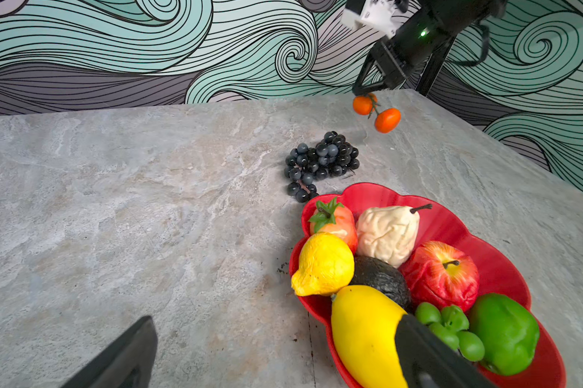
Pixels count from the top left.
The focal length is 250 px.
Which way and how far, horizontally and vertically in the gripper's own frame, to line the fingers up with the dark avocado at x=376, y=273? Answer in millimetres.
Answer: 100 mm to the right; 104 mm down.
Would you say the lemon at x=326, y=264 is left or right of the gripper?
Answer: Right.
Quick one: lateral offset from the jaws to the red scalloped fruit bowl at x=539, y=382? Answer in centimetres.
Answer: 22.0 cm to the right.
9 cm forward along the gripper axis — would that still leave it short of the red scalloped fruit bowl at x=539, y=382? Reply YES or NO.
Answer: NO.
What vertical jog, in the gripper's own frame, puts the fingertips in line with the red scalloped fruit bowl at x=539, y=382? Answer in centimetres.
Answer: 14.7 cm down.
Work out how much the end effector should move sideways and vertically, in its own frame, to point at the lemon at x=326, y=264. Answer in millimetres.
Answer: 45 mm to the right; 76 mm down.
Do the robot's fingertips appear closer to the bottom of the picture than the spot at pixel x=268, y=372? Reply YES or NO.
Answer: NO.
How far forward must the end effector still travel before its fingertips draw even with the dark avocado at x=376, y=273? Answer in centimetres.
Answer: Roughly 12.1 cm.
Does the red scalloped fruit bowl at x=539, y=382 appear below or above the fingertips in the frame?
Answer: Below.
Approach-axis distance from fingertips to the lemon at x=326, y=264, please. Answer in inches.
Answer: Roughly 4.1 in.
